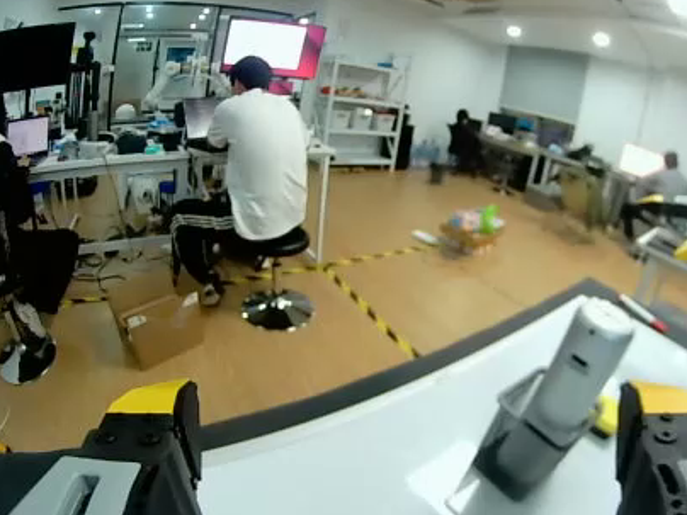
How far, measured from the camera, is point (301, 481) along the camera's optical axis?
0.277m

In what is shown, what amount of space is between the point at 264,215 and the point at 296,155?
0.935 feet

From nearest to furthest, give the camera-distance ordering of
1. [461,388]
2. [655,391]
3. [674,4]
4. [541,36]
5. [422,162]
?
[655,391], [461,388], [674,4], [541,36], [422,162]

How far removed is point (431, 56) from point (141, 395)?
5.655m

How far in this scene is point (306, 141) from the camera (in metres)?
1.621

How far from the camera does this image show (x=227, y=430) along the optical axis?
1.049 feet

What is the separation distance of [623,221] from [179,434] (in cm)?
493.0

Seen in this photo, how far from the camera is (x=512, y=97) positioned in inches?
194.19

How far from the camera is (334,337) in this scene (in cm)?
167.2

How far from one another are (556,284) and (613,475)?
2423 mm

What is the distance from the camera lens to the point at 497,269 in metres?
2.480

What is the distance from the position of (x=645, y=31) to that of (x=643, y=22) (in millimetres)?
218

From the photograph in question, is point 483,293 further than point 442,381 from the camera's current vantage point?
Yes

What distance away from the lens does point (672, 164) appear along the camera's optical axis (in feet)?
8.173

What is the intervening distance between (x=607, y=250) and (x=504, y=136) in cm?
262.9

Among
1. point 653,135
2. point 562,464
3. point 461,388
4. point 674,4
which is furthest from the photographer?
point 653,135

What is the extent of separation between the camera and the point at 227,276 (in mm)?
2068

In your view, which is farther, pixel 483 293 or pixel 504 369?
pixel 483 293

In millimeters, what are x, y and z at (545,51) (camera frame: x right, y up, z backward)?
(2978, 3190, -4239)

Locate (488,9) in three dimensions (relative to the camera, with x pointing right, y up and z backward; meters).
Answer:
(1.757, 3.261, -3.606)

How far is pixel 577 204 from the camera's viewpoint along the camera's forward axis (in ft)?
10.138

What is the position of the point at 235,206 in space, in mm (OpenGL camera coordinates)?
(-451, 201, -1437)

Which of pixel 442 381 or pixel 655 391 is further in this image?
pixel 442 381
